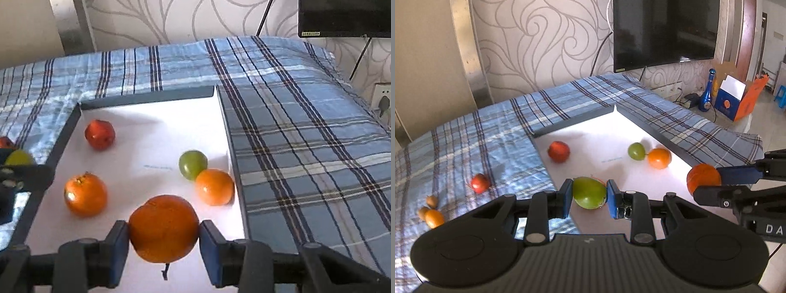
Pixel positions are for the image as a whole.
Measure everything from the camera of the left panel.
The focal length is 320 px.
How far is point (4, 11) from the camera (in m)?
0.590
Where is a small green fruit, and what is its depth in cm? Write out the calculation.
Location: (191, 164)
Edge pixels: (181, 173), (203, 153)
Apparent span = √((203 - 181)² + (173 - 153)²) = 30 px
Physical span ≈ 2.7 cm
Distance = focal length × physical span / apparent span = 320 × 2.7 / 30 = 28.8 cm
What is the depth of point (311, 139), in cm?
32.6
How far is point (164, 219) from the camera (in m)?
0.133
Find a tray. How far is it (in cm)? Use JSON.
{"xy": [157, 116], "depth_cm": 38.2}
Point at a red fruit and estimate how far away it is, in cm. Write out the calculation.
Location: (100, 135)
Edge pixels: (92, 119), (107, 149)
Apparent span = √((107 - 92)² + (149 - 119)²) = 34 px
Physical span ≈ 3.7 cm
Distance = focal length × physical span / apparent span = 320 × 3.7 / 34 = 34.8 cm
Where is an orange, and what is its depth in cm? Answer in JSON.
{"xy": [164, 227], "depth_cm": 13.2}
